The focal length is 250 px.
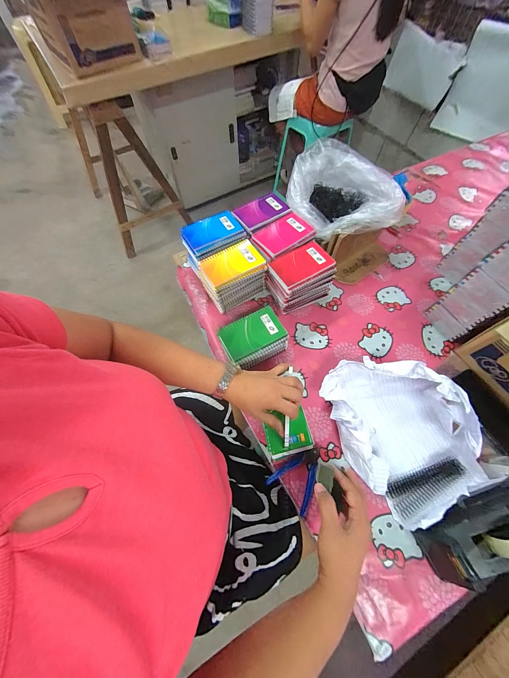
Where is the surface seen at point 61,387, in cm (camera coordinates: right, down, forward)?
(-17.2, 4.3, 22.0)

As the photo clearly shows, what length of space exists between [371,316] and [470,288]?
193 mm

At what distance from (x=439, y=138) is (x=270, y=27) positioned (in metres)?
1.073

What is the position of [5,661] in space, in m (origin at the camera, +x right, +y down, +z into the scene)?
(-0.123, 0.160, 0.122)

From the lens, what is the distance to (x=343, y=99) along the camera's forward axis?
1.134 meters

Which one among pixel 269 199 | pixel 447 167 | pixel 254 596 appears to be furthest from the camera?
pixel 447 167

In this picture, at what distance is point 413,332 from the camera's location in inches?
23.31

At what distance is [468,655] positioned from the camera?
1.909 feet

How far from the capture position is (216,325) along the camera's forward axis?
62.9cm

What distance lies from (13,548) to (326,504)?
32.0 cm

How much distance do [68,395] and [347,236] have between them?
60.5 cm

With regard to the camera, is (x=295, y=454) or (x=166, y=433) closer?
(x=166, y=433)

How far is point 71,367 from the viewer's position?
0.240m

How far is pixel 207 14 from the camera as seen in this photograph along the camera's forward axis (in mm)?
1157

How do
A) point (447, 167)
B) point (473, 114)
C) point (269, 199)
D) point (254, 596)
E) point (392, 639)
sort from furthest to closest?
point (473, 114) > point (447, 167) > point (269, 199) > point (254, 596) > point (392, 639)

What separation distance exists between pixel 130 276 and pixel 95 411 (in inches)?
61.28

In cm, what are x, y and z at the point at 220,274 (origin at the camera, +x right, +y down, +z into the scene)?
(-7.4, -14.0, 53.4)

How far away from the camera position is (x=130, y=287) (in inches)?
60.43

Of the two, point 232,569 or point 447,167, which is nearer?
point 232,569

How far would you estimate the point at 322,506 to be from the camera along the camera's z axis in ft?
1.093

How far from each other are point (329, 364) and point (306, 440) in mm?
186

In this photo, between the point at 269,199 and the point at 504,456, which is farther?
the point at 269,199

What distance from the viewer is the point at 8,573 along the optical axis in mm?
138
